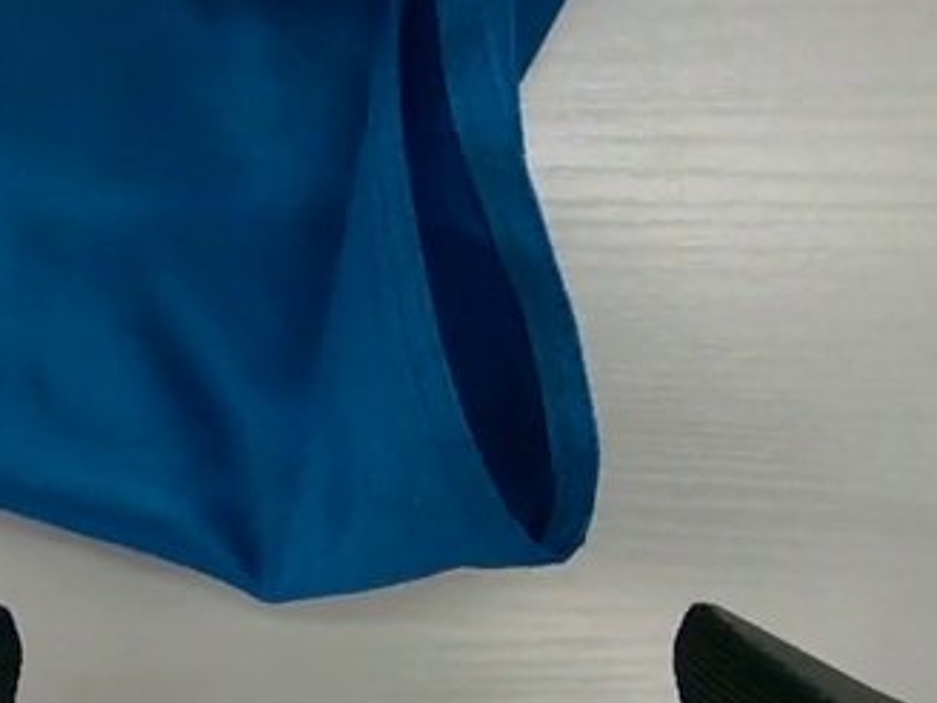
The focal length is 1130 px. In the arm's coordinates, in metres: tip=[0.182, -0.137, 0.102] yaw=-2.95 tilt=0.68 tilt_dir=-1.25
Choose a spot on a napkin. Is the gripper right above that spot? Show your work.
Napkin: pixel (112, 241)
Where the gripper would land: (394, 501)
Offset right in the picture ≈ -0.057 m
Offset up in the picture ≈ 0.054 m
Picture right, in the arm's axes = (cos(yaw), sin(yaw)) = (cos(-2.95), sin(-2.95)) = (-0.982, -0.190)
Picture up, in the arm's axes = (-sin(yaw), cos(yaw)) = (0.190, -0.982)
Move = offset right · picture right + offset up · picture up = -0.057 · (-0.982, -0.190) + 0.054 · (0.190, -0.982) = (0.066, -0.042) m
Goal = tip + move = (0.182, -0.137) + (0.066, -0.042) = (0.248, -0.179) m
Distance to move = √(0.066² + (-0.042)²) = 0.078 m
Lined up (within 0.02 m)? 0.078 ≥ 0.02, so no
